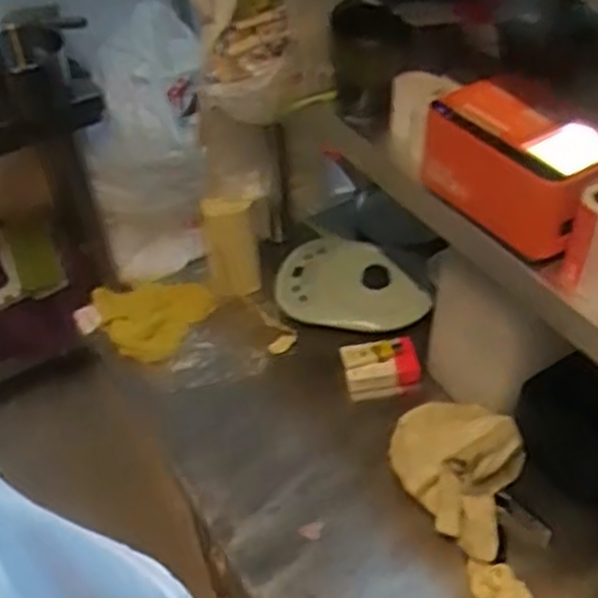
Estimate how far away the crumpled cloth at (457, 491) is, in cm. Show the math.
Opposite edges: (472, 404), (472, 558)
Actual size ≈ 16.8 cm
Size in the image = 558 - 404 = 154 px
Focal length ≈ 810 px
Depth = focal length × actual size / size in the image = 810 × 16.8 / 154 = 88.4 cm
